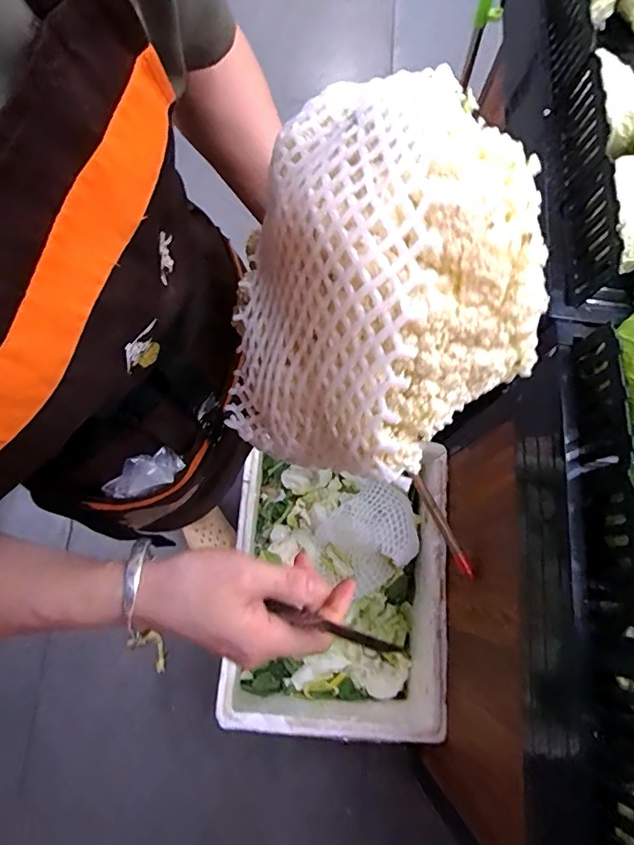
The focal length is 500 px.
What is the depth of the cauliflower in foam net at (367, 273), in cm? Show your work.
Edges: (396, 72), (396, 481)
True span ≈ 28.2 cm
Span in the image = 481 − 72 = 409 px
Depth = focal length × true span ÷ span in the image = 500 × 28.2 ÷ 409 = 34.5 cm
